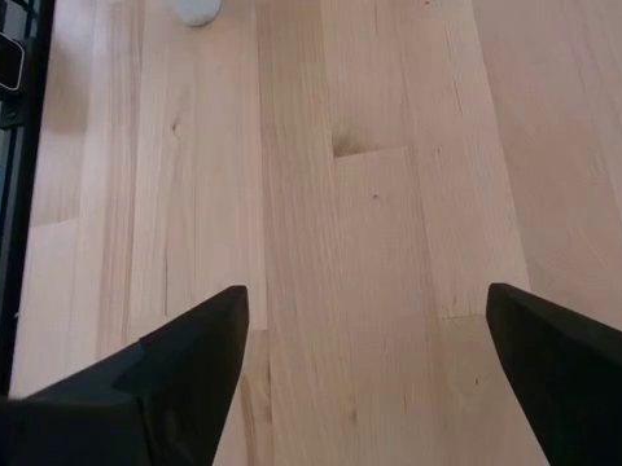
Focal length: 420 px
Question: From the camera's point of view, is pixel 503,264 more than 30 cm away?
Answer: No

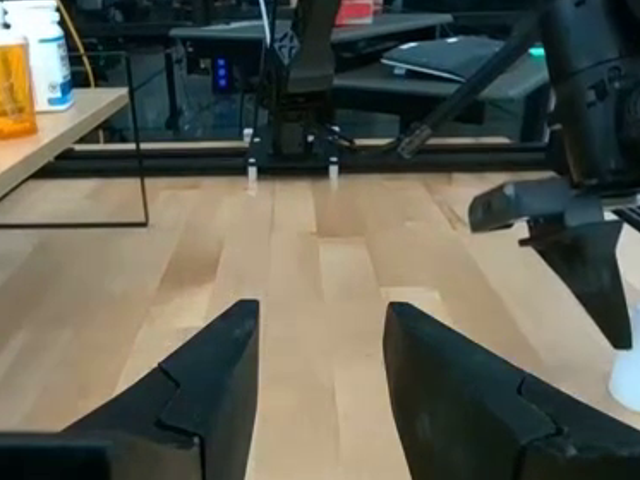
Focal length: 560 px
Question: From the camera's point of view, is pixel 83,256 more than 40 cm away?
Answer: Yes

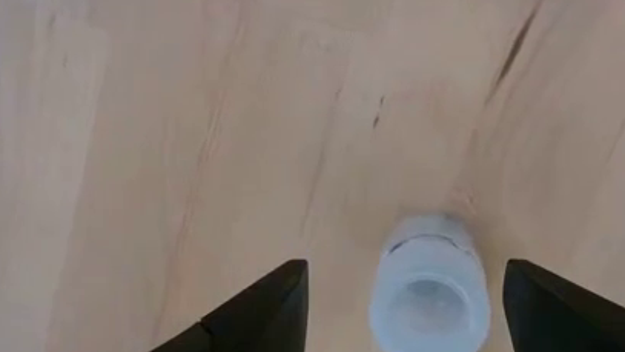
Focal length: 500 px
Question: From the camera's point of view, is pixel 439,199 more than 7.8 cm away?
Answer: Yes

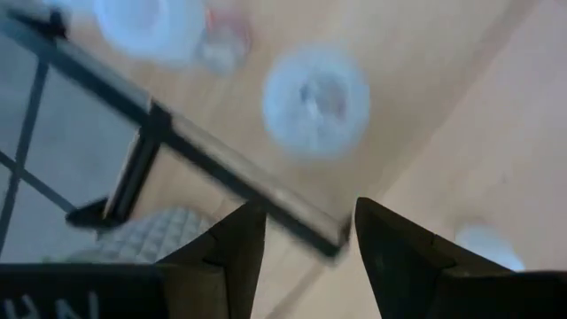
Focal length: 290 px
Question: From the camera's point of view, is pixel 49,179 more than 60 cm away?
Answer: Yes

